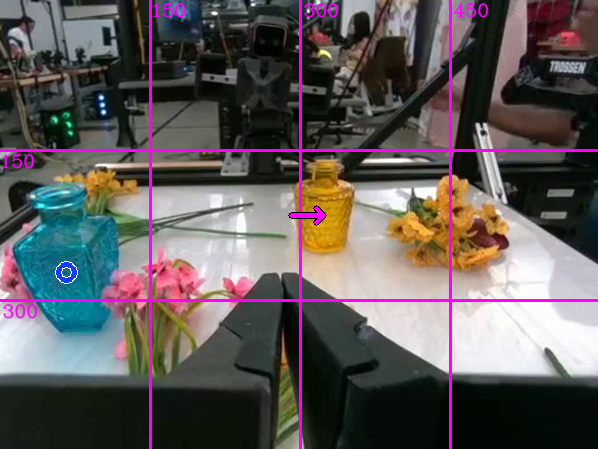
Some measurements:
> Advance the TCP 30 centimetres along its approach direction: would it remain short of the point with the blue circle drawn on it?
No.
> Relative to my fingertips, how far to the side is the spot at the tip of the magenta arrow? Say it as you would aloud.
Eight centimetres right.
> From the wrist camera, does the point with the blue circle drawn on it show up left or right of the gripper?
Left.
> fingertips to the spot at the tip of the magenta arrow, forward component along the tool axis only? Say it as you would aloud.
Thirty-five centimetres.
